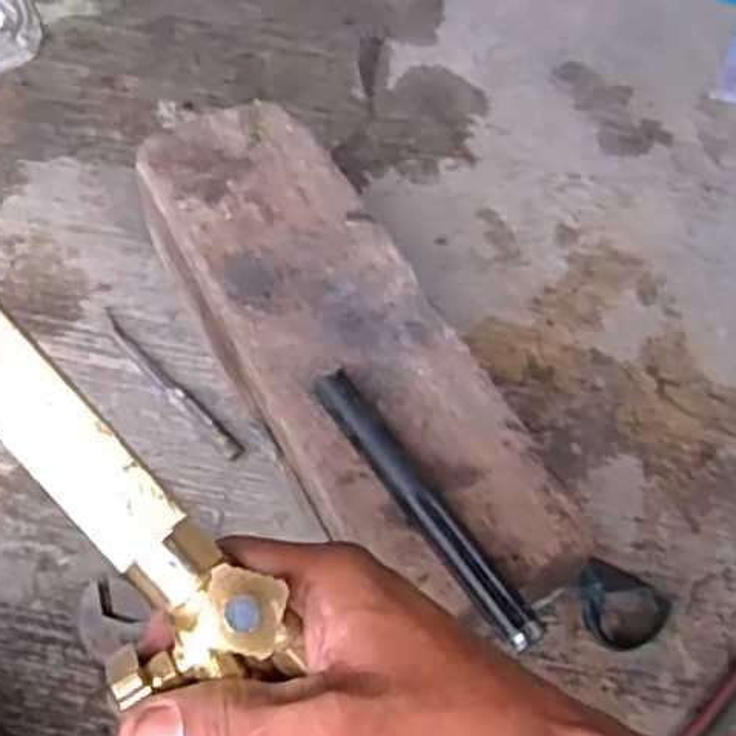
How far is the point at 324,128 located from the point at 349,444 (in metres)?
0.499

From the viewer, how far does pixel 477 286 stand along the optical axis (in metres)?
0.963

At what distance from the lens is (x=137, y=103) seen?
1082 millimetres

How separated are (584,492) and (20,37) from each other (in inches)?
32.73

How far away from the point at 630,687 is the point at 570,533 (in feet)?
0.624

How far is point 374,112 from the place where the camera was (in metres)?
1.084

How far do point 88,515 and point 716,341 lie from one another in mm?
765

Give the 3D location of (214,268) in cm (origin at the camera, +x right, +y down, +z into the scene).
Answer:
(-12.3, -7.8, 75.7)

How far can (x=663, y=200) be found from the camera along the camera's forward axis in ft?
3.346

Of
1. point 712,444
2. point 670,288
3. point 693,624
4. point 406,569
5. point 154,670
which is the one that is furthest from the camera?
point 670,288

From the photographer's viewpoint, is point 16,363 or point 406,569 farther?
point 406,569

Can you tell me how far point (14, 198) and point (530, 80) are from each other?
0.593 meters

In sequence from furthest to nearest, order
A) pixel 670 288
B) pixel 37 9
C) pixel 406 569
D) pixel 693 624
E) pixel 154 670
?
pixel 37 9, pixel 670 288, pixel 693 624, pixel 406 569, pixel 154 670

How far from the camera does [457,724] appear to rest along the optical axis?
26.2 centimetres

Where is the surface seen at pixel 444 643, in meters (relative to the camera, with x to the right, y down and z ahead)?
(0.023, 0.082, 0.280)

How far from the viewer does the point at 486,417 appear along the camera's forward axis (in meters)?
0.693

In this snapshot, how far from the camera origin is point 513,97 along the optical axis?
3.590 ft

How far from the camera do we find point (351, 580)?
0.952ft

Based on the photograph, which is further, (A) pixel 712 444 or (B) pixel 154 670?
(A) pixel 712 444

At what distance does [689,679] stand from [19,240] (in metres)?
0.758

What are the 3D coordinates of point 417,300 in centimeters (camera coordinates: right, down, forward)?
(3.9, -5.2, 75.0)

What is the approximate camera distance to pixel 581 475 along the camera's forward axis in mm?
848

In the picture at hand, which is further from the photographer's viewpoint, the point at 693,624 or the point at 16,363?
the point at 693,624
